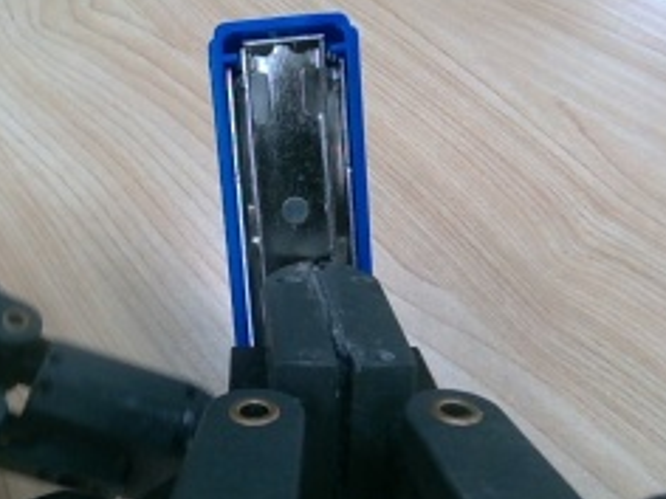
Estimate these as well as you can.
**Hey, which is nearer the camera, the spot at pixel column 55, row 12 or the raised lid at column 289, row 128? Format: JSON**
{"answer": "raised lid at column 289, row 128"}

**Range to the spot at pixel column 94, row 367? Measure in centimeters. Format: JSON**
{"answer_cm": 11.1}

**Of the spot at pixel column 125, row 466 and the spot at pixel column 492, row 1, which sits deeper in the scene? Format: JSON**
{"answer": "spot at pixel column 492, row 1"}

